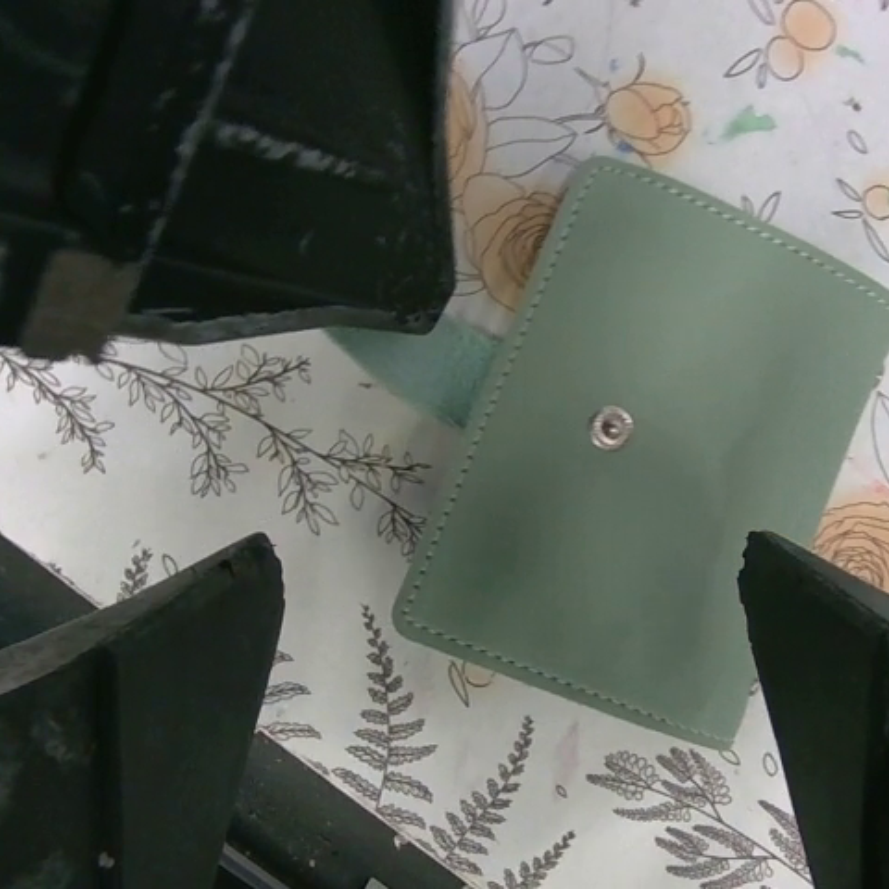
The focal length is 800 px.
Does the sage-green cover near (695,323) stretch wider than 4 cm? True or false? True.
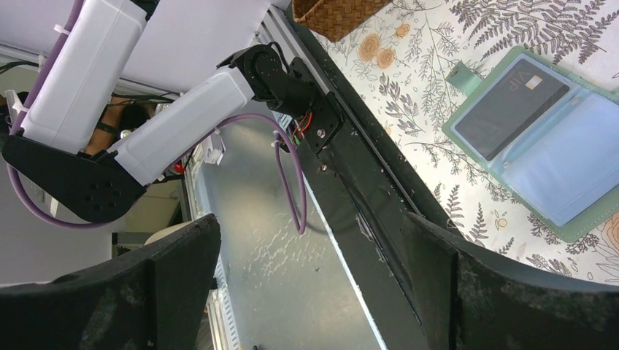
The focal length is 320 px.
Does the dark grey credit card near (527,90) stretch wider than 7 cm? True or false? False.
